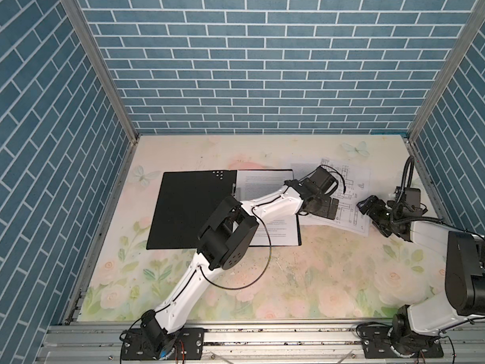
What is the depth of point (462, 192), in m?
0.976
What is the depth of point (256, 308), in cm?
81.0
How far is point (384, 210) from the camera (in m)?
0.869
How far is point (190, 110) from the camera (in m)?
1.186
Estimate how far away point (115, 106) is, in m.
1.136
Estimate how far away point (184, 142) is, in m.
1.228
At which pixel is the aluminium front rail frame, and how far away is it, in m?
(331, 359), 0.736 m
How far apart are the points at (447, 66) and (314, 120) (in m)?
0.498
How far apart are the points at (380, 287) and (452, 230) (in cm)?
37.7
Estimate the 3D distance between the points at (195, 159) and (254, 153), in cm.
23.6
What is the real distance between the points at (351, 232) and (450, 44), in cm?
70.3
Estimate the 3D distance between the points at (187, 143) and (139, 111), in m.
0.230
